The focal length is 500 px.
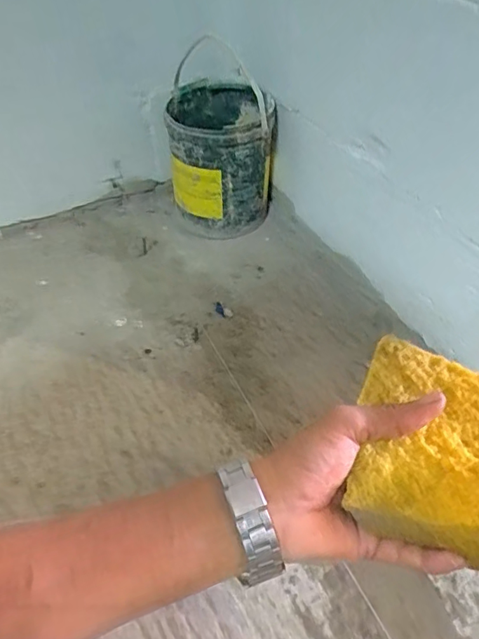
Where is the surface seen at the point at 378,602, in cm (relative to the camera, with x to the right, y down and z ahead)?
(13.3, 27.0, 47.7)

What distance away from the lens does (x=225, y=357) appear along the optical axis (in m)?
0.673

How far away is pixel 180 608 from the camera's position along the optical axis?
1.529 feet

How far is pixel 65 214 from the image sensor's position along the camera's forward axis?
2.937ft

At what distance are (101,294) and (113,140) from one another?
10.10 inches

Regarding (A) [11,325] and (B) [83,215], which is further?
(B) [83,215]

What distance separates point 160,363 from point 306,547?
1.396ft

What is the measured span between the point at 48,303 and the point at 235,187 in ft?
1.115

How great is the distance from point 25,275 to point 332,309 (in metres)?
0.485

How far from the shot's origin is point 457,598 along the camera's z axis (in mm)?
469

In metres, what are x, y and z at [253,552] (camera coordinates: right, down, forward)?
(0.008, 0.124, 0.267)

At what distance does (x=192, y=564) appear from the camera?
0.266 meters

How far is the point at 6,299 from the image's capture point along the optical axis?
763mm

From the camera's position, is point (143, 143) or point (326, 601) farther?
point (143, 143)

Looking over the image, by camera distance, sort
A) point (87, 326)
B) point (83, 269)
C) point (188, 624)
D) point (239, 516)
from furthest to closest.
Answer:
point (83, 269)
point (87, 326)
point (188, 624)
point (239, 516)

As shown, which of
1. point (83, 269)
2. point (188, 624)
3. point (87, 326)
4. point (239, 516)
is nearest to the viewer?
point (239, 516)

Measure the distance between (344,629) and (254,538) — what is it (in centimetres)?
26.2

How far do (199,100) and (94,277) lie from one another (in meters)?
0.332

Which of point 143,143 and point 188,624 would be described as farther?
point 143,143

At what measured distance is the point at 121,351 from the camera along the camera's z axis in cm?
68.2

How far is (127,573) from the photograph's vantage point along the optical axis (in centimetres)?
26.0

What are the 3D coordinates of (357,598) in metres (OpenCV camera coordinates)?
(0.109, 0.258, 0.464)

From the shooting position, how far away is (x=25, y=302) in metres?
0.763
